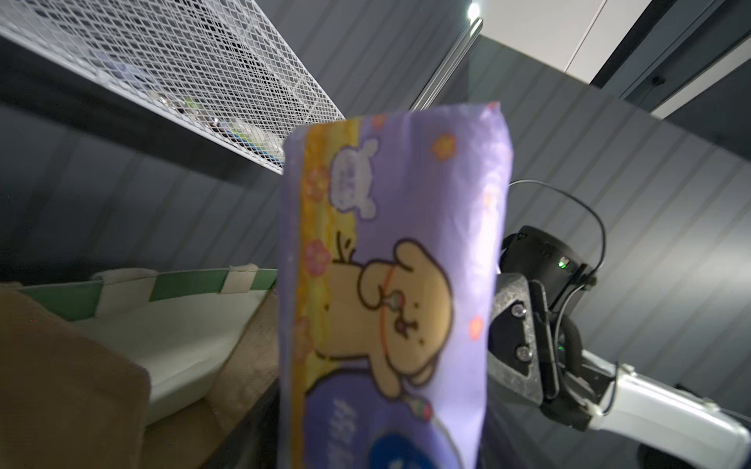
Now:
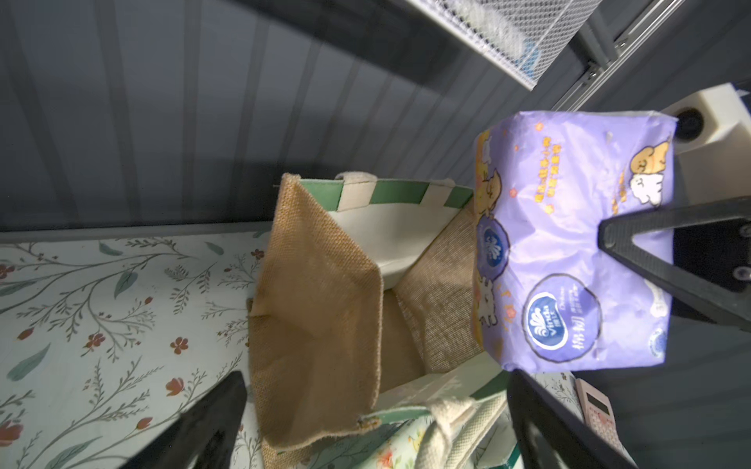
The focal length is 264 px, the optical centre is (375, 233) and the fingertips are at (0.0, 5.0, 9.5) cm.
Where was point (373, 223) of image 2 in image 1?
[160, 321]
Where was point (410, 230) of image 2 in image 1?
[214, 322]
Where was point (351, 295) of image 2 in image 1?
[109, 421]
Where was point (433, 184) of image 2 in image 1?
[233, 271]
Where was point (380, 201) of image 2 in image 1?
[166, 296]
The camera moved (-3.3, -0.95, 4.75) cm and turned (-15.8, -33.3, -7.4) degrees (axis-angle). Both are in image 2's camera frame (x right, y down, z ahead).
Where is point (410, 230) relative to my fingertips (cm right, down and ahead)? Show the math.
In image 1: (214, 322)
Lens distortion: small
Corrected for the turn = (214, 322) rotated by (15.8, 33.3, 7.4) degrees = (383, 229)
Parallax in x = 383 - 410 = -27 px
Pixels from centre = 383 - 375 = 8 px
Depth = (focal length * move right - pixels from centre * move ahead) / parallax = (264 * (-3.3) - 8 * 4.75) / (-27) = (-871.2 - 38) / (-27) = -909.2 / (-27) = 33.7 cm
Right of the camera = (x - centre x) * depth / focal length = (410 - 375) * 33.7 / 264 = 4.5 cm
Down from the camera = (y - centre y) * depth / focal length = (230 - 233) * 33.7 / 264 = -0.4 cm
Offset = (right, down, depth) - fingertips = (4.5, -0.4, 33.7) - (0.0, 5.0, 9.5) = (4.5, -5.4, 24.2) cm
Would the fingertips close on that exact spot? no
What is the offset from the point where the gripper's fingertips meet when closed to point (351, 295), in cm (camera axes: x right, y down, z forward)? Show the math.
In image 1: (109, 421)
Lens distortion: small
Corrected for the turn = (109, 421) rotated by (15.8, 33.3, 7.4) degrees = (322, 278)
Parallax in x = 322 - 351 = -29 px
Pixels from centre = 322 - 375 = -53 px
Depth = (focal length * move right - pixels from centre * move ahead) / parallax = (264 * (-3.3) - (-53) * 4.75) / (-29) = (-871.2 - (-251.75)) / (-29) = -619.45 / (-29) = 21.4 cm
Right of the camera: about -2.0 cm
Down from the camera: about 4.7 cm
Offset = (right, down, depth) - fingertips = (-2.0, 4.7, 21.4) - (0.0, 5.0, 9.5) = (-2.0, -0.3, 11.9) cm
Would the fingertips close on that exact spot? no
